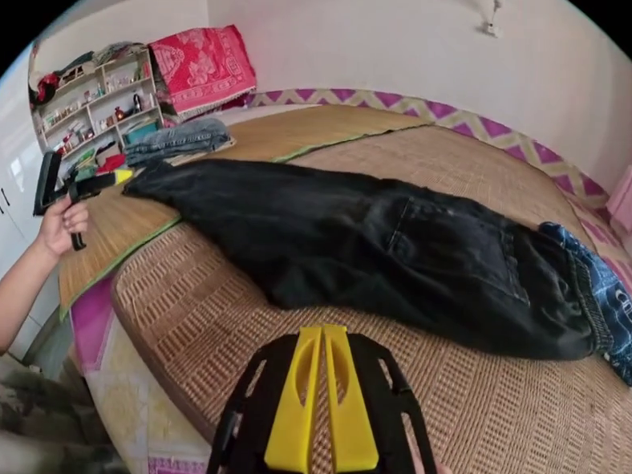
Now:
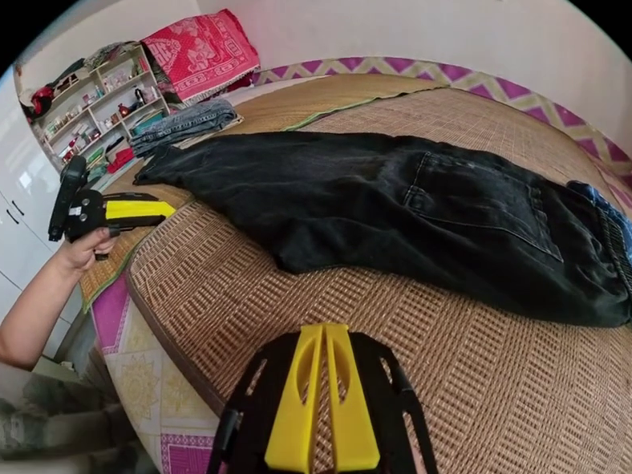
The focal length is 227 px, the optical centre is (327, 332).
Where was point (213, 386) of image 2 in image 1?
[204, 414]
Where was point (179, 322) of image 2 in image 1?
[167, 348]
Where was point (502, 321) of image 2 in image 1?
[472, 358]
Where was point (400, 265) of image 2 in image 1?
[382, 308]
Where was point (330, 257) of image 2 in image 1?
[319, 297]
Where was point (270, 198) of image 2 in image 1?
[262, 232]
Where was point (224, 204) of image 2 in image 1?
[216, 232]
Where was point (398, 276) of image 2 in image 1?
[380, 316]
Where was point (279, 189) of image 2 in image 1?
[271, 224]
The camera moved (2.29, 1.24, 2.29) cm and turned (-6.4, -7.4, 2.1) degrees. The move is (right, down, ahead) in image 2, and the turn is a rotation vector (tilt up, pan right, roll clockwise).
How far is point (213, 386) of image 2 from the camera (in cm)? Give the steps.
In image 1: (204, 414)
Lens distortion: too large to triangulate
Estimated depth ≈ 25.8 cm
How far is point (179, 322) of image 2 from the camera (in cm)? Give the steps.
In image 1: (167, 348)
Lens distortion: too large to triangulate
Estimated depth ≈ 30.3 cm
